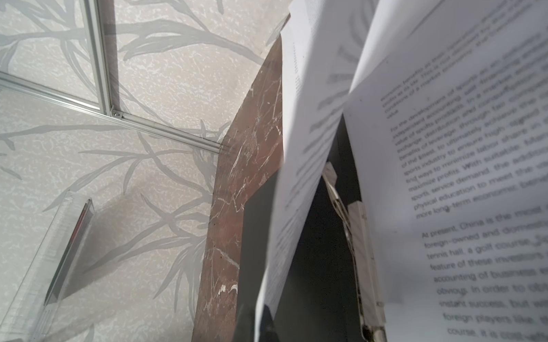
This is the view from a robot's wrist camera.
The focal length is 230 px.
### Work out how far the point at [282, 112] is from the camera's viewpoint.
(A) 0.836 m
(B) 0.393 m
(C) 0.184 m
(B) 0.393 m

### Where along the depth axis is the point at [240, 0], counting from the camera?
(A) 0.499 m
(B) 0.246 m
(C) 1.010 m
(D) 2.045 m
(A) 0.499 m

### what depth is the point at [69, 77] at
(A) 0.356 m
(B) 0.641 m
(B) 0.641 m

